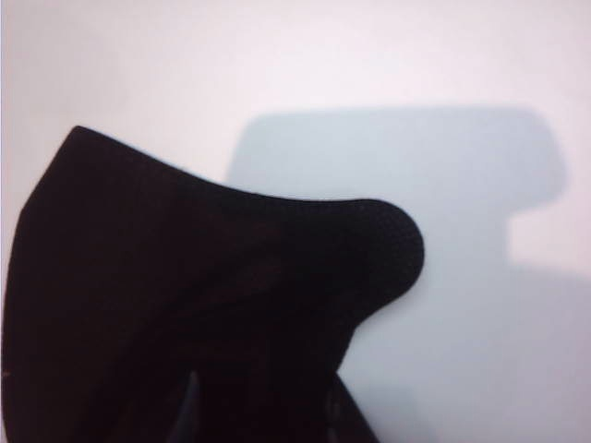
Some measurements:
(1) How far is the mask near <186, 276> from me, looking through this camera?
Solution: I'd say 0.11 meters.
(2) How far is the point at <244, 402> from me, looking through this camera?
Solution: I'd say 0.10 meters.
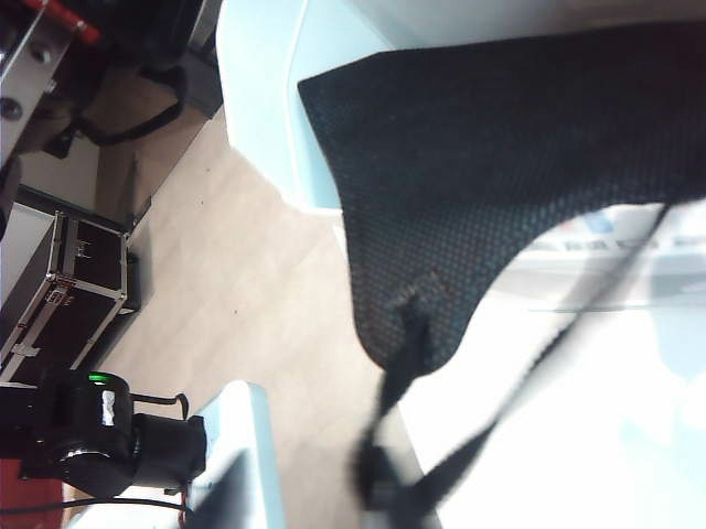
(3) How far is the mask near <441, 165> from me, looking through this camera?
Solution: I'd say 0.13 meters.
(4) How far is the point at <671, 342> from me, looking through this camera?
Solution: I'd say 0.23 meters.
